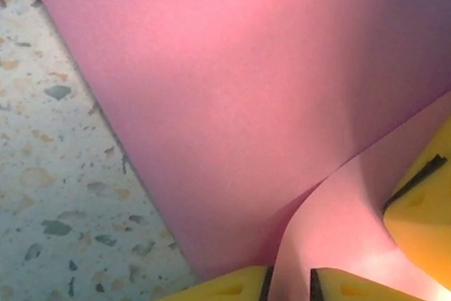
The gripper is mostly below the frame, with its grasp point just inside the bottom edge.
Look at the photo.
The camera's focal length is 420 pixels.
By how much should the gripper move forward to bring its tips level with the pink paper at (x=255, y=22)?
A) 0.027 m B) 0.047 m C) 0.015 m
A
